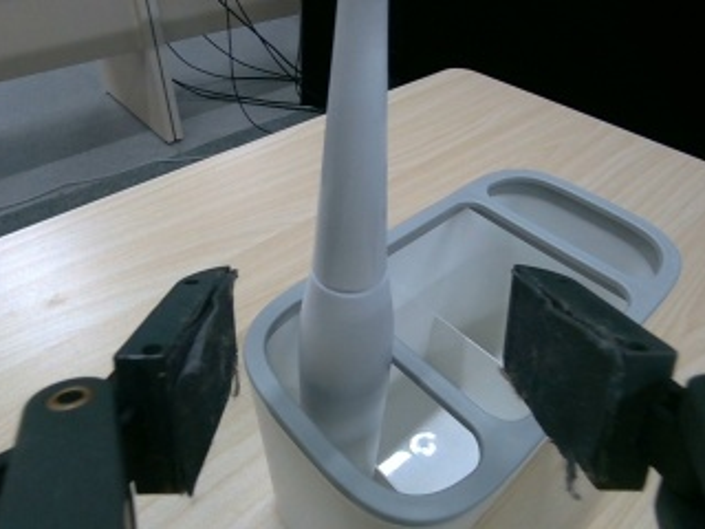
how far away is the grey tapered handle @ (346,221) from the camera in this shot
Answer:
About 8.7 centimetres
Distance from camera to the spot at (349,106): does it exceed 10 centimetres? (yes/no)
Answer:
No
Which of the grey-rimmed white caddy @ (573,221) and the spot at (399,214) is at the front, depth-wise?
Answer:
The grey-rimmed white caddy @ (573,221)
